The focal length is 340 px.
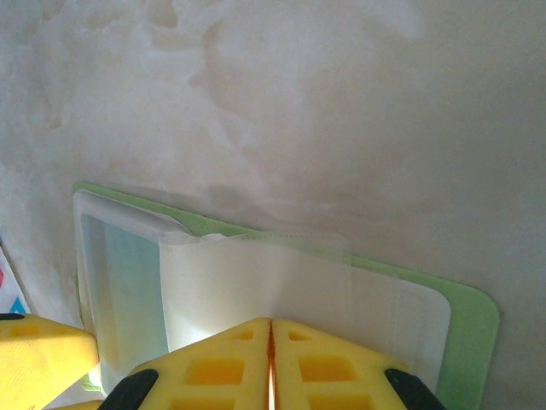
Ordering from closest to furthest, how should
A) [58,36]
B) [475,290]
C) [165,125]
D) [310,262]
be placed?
[475,290]
[310,262]
[165,125]
[58,36]

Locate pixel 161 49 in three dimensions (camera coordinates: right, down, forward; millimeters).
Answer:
(-35, -49, 104)

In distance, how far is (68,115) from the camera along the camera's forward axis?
0.143 m

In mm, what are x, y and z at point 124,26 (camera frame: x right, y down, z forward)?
(-50, -62, 112)

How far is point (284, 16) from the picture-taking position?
78mm

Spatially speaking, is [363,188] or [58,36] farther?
[58,36]

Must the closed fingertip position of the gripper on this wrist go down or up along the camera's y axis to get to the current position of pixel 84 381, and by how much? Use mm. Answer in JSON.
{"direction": "down", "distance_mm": 58}

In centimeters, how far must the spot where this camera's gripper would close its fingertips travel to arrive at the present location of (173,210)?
5.2

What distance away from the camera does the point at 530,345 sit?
6.1 cm

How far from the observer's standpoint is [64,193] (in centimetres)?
15.8

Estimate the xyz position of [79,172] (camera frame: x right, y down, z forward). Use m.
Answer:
(-0.085, -0.016, 0.146)

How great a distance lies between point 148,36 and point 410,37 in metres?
0.082

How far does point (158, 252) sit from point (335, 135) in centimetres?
7.4

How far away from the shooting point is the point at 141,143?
117 mm

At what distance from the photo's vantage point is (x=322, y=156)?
0.078 m

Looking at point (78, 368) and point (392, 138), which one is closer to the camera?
point (392, 138)

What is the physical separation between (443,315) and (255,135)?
0.061m

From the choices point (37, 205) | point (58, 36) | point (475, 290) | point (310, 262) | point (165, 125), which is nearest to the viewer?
point (475, 290)

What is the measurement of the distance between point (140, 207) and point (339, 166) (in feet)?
0.262

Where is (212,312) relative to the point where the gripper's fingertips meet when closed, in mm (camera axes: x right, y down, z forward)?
(-19, -3, 11)

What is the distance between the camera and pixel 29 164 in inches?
6.94

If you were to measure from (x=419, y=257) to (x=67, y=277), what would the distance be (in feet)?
0.565

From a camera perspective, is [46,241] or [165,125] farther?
[46,241]

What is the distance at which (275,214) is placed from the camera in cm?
8.9

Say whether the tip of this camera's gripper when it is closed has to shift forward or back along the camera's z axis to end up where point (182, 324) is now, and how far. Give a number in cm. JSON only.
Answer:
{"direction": "forward", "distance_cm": 2.0}

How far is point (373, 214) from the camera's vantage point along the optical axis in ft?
0.242
